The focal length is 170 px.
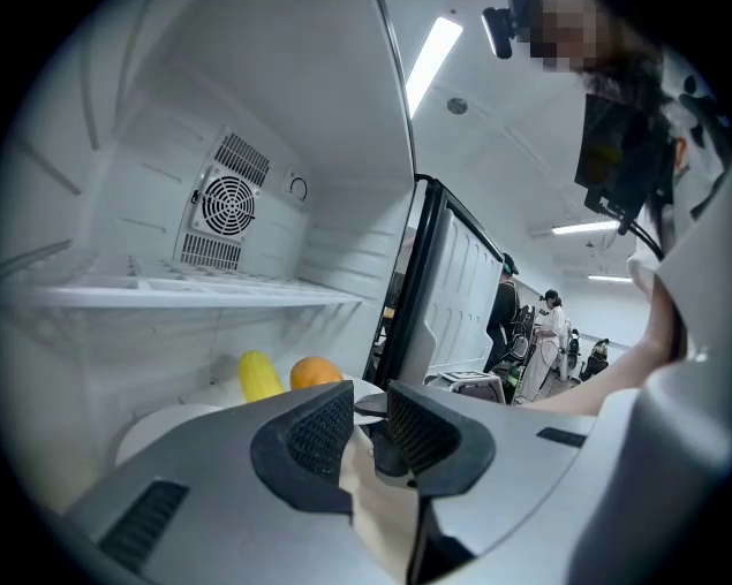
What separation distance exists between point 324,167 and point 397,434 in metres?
0.385

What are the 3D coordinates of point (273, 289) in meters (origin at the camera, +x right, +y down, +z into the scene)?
(-0.084, -0.003, 0.148)

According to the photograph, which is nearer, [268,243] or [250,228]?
[250,228]

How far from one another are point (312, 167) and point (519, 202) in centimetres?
426.5

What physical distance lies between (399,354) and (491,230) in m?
3.761

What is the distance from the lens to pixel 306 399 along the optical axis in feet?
0.262

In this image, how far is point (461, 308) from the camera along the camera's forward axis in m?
0.396

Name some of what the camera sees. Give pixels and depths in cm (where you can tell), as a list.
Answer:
- orange [316,373]
- corn [259,375]: 19.0 cm
- white wire shelf [172,295]

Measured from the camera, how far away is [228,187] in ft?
0.567

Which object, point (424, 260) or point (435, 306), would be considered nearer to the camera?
point (424, 260)

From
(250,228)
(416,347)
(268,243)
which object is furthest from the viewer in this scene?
(416,347)

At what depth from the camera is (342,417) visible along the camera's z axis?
93 mm

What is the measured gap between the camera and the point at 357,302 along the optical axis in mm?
309

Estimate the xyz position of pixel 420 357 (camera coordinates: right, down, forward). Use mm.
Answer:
(98, 118, 296)

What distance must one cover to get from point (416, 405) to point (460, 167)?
3.610m

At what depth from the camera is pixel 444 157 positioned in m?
2.336

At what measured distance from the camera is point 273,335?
0.329 m

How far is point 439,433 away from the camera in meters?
0.060
